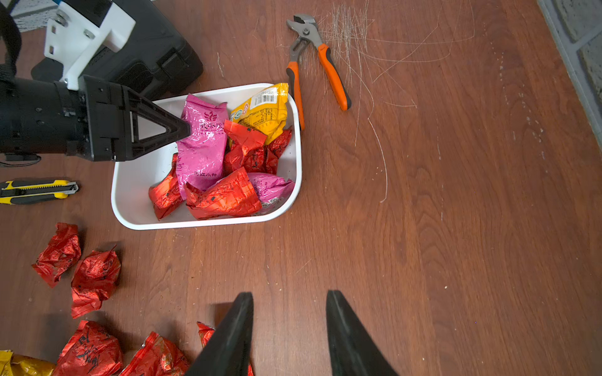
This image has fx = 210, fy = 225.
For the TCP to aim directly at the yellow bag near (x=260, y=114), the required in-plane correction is 4 centimetres left and 5 centimetres up.
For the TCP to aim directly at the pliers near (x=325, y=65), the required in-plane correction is 5 centimetres right and 10 centimetres up.
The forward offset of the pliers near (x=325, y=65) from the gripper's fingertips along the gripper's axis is 30 centimetres.
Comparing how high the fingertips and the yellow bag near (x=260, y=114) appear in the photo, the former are lower.
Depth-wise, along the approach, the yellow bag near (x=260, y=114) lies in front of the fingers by 19 centimetres.
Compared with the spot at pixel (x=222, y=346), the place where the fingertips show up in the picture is higher.
